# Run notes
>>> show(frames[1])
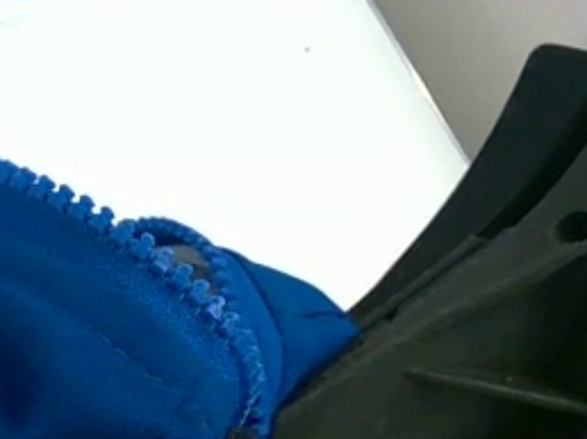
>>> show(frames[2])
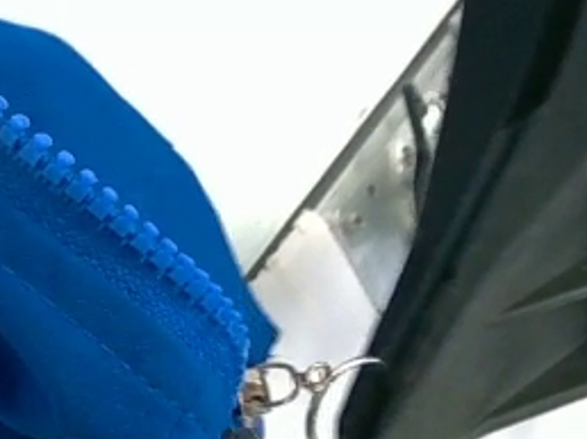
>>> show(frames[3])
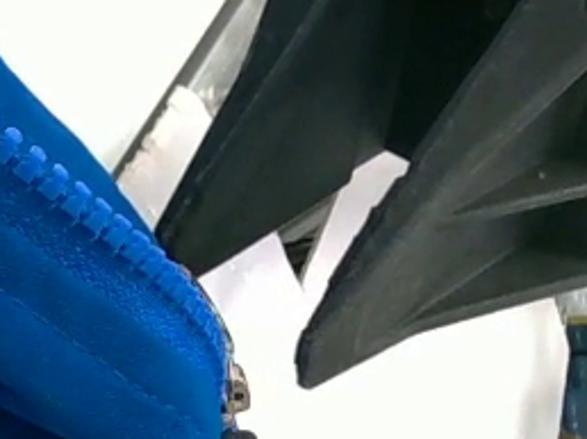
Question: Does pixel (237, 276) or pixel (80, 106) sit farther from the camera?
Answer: pixel (237, 276)

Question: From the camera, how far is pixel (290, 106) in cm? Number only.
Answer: 18.9

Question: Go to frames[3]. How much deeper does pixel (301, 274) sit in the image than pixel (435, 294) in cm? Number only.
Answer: 30.3

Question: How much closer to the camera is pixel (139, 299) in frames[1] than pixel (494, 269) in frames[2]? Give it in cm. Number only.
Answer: 3.9

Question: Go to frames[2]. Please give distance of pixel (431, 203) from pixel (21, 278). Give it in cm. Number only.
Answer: 8.8

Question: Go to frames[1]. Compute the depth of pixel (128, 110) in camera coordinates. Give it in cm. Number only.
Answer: 45.9

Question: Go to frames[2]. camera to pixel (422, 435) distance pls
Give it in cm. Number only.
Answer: 16.6

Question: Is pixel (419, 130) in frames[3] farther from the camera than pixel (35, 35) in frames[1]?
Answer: No.

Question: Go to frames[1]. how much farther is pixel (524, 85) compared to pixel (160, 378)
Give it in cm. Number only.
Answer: 10.6

